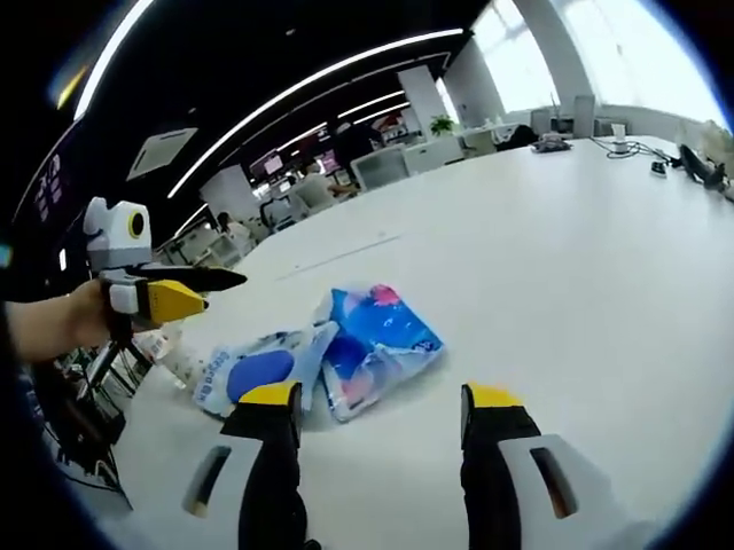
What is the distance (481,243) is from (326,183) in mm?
2428

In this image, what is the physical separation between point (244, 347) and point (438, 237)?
32.8 cm

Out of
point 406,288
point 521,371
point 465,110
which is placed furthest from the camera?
point 465,110

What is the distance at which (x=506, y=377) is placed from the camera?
142 mm

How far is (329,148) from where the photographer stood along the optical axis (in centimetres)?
295.7

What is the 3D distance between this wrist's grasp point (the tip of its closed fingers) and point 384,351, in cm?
3.7

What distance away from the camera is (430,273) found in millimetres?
291

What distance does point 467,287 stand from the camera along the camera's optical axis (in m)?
0.242

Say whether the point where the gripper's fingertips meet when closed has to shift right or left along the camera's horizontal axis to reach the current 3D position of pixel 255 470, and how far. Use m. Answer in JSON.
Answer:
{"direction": "left", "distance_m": 0.047}

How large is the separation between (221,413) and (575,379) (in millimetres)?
323

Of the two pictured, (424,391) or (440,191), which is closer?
(424,391)

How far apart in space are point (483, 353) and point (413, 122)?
5935 mm

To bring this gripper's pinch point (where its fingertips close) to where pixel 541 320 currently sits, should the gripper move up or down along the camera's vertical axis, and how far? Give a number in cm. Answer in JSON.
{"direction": "up", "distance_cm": 2.2}

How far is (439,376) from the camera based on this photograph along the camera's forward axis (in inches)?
6.64

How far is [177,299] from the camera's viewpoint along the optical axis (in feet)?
0.358

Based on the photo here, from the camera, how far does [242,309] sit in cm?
45.2

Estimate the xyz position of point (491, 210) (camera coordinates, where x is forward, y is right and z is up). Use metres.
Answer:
(0.373, 0.195, 0.119)

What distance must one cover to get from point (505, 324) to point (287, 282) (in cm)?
40.6

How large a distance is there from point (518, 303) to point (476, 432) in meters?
0.159

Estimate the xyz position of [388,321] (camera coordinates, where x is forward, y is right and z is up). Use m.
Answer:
(0.235, 0.010, -0.041)

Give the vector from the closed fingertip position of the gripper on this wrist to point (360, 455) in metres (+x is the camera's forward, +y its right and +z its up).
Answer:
(0.007, -0.024, -0.067)

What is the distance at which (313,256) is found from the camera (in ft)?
1.755

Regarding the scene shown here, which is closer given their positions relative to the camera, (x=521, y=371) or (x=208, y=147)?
(x=521, y=371)

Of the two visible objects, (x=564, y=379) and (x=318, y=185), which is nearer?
(x=564, y=379)

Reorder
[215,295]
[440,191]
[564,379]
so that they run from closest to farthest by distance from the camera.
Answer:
[564,379]
[440,191]
[215,295]

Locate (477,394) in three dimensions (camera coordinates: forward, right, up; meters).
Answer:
(0.086, 0.041, -0.048)

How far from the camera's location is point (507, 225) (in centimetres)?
30.9
